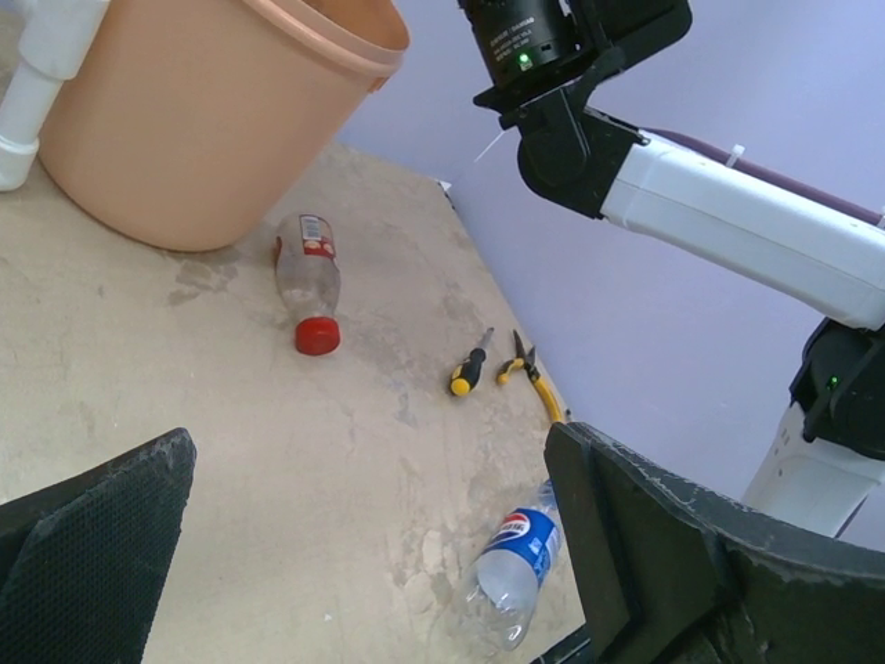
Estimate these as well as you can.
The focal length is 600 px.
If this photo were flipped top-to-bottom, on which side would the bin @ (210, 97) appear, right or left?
left
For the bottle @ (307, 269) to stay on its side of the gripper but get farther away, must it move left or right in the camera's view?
left
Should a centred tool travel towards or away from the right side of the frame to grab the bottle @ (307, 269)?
away from
